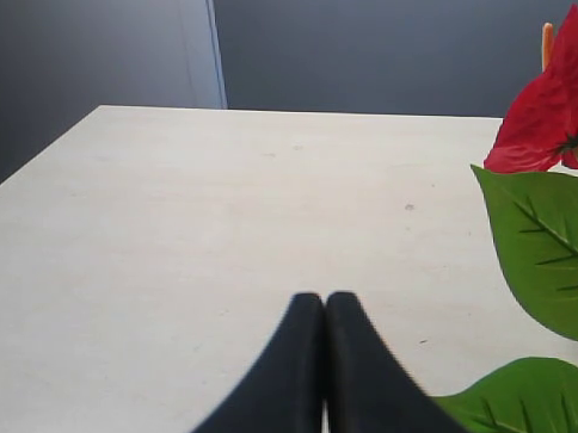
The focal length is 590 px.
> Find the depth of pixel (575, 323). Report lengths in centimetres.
Close to 26.0 centimetres.
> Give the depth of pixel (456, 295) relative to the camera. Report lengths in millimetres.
It's 434 millimetres away.
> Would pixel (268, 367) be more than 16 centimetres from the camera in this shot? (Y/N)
N.
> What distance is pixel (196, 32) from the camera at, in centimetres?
About 110.6 centimetres from the camera.
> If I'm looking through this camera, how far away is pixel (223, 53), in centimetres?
I'd estimate 111.5 centimetres.
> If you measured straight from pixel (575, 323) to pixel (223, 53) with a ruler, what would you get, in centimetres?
Estimated: 96.1 centimetres.
